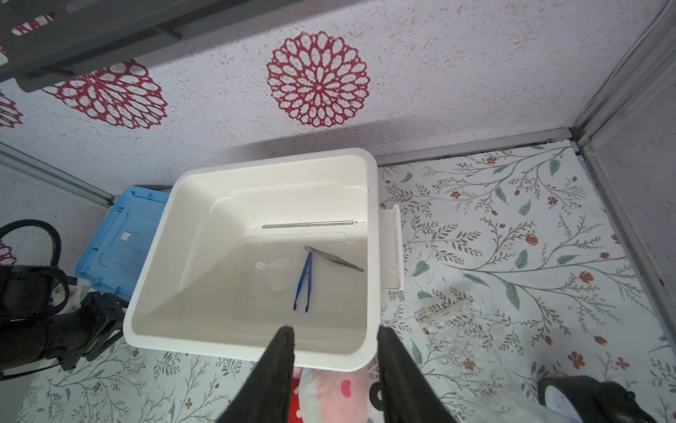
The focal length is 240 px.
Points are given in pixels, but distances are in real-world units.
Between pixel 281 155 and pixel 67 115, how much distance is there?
41.0 centimetres

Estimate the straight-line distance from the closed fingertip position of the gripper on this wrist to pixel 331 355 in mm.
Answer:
156

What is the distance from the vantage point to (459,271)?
37.9 cm

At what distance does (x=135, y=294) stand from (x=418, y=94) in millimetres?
510

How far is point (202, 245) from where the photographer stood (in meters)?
0.410

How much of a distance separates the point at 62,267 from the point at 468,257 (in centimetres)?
98.2

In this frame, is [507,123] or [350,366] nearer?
[350,366]

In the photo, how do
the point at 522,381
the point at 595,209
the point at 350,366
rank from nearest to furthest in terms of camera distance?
the point at 350,366 → the point at 522,381 → the point at 595,209

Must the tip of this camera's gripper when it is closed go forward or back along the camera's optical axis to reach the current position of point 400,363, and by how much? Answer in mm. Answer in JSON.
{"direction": "back", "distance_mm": 23}

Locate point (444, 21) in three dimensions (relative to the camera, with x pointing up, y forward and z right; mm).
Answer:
(226, 308, 143)

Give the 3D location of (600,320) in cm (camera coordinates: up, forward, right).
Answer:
(-14.2, 31.1, 34.9)

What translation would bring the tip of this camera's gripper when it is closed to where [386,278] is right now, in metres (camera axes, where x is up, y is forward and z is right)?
(-0.030, 0.187, 0.061)

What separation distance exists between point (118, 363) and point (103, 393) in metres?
0.048

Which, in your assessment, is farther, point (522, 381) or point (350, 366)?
point (522, 381)

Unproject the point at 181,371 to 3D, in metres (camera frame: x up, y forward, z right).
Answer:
(-0.285, 0.433, -0.283)

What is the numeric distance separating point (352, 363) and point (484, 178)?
37.7 centimetres

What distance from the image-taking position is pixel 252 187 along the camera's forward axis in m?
0.395

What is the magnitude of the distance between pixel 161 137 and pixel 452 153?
2.015ft

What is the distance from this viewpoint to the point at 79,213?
2.210 feet

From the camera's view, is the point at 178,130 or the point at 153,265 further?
the point at 178,130

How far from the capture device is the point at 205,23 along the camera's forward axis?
22.0 centimetres

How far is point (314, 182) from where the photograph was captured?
370 millimetres

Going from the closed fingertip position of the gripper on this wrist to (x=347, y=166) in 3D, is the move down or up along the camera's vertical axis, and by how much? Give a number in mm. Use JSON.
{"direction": "up", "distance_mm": 102}

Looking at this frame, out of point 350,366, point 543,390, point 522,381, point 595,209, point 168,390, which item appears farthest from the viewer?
point 168,390

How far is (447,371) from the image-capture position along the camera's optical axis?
1.088 feet

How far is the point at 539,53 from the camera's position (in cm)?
34.0

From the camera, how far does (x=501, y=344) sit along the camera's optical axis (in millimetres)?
328
